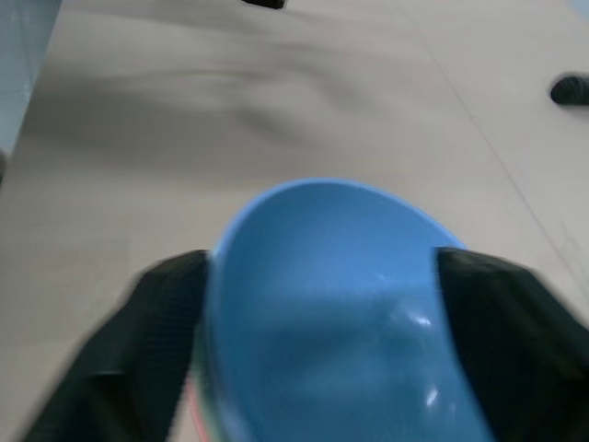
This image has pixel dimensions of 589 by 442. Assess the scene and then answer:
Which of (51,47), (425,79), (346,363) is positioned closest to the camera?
(346,363)

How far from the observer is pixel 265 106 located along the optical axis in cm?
30.9

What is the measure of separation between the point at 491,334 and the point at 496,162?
334mm

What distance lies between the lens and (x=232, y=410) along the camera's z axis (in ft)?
0.26

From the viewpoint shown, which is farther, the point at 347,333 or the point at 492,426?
the point at 347,333

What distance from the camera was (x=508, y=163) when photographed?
35.6cm

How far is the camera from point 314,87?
1.113ft

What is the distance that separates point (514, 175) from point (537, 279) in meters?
0.33

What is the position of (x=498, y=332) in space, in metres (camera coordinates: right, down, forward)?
(0.040, 0.022, 0.069)

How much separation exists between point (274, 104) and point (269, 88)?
0.066 ft

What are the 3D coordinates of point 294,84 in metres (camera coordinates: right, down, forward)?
(0.005, -0.126, 0.335)

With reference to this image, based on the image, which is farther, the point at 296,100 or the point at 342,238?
the point at 296,100

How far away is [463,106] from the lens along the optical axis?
0.39 m

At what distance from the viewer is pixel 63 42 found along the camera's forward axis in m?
0.29

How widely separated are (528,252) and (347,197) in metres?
0.24

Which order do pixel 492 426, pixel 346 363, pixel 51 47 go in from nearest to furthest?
pixel 492 426 → pixel 346 363 → pixel 51 47

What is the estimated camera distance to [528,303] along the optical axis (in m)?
0.07

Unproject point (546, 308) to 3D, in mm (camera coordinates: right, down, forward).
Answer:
(46, 16, 64)

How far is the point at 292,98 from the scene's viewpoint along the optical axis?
1.062 feet

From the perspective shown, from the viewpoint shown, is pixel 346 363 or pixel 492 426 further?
pixel 346 363

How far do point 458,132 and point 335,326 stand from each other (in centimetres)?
29.7

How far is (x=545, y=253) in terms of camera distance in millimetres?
305

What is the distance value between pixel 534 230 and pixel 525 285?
0.982ft
